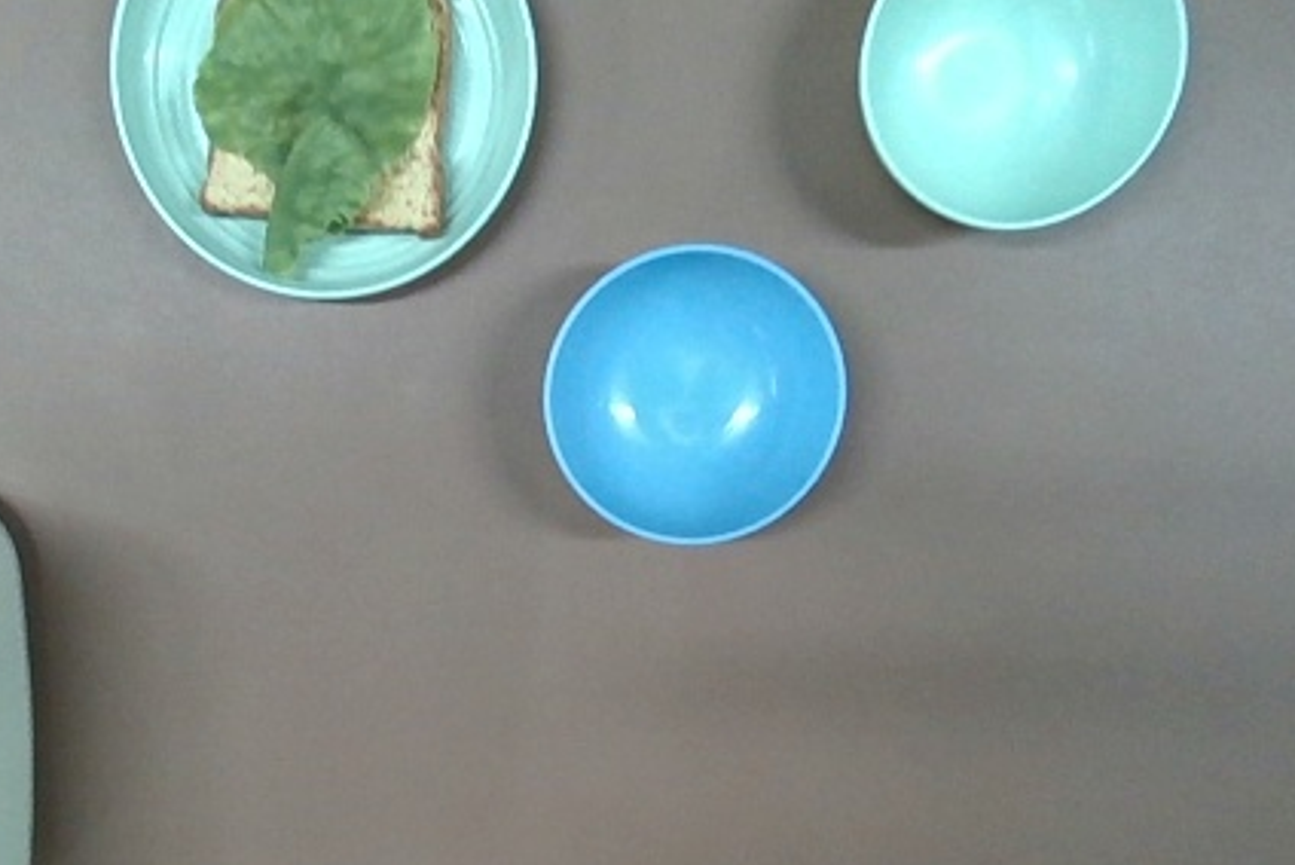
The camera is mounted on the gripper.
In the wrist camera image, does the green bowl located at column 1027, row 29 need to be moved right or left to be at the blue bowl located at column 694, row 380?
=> left
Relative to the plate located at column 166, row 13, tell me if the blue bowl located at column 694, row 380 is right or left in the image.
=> right
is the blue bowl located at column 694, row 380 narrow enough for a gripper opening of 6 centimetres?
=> No
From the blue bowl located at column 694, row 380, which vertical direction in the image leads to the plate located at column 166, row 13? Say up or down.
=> up
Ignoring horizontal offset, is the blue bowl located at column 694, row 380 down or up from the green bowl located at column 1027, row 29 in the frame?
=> down
